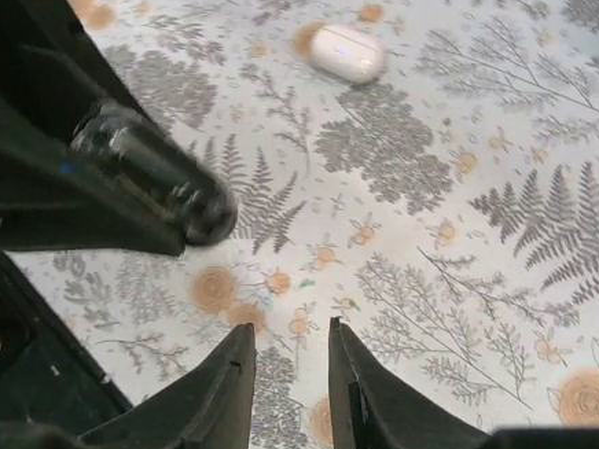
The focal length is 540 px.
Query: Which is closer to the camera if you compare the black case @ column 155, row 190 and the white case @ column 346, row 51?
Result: black case
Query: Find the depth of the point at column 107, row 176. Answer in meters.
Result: 0.193
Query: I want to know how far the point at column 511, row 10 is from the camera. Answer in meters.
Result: 0.454
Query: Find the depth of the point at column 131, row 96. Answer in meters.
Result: 0.216
